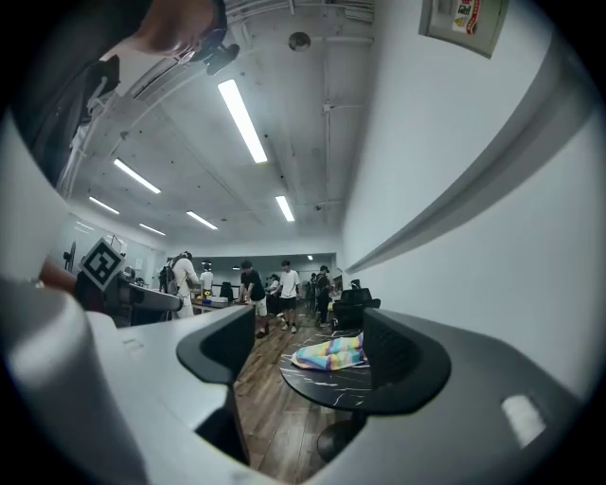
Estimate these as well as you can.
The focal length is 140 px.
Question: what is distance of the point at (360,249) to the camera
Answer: 2.47m

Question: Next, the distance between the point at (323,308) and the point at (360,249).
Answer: 2.02m

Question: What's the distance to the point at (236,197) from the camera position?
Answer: 3.70m

